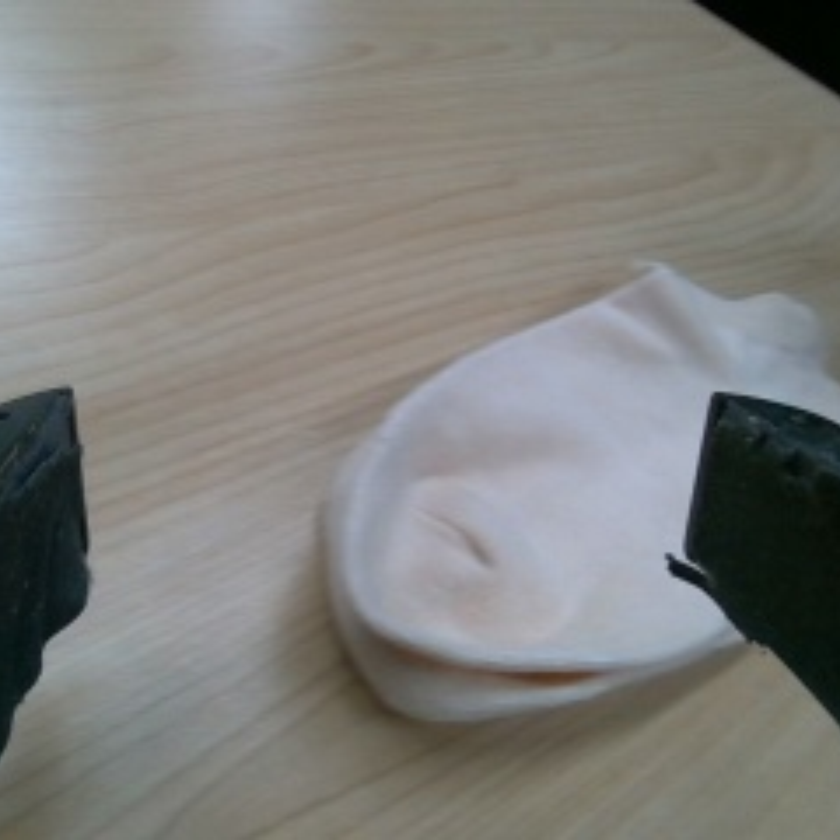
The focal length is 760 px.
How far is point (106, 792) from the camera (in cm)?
11.4
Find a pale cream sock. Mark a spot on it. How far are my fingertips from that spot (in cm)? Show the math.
Where the fingertips would meet: pixel (376, 470), depth ≈ 11.4 cm
Pale cream sock: pixel (516, 607), depth ≈ 14.7 cm
Forward = object depth − fingertip depth = 14.7 − 11.4 = 3.3 cm
Right of the fingertips ≈ 3.0 cm
Down from the fingertips ≈ 2.9 cm
Straight-line distance = √(forward² + right² + down²) = √(3.3² + 3.0² + 2.9²) = 5.3 cm
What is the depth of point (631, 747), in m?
0.143
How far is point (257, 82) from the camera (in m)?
0.268
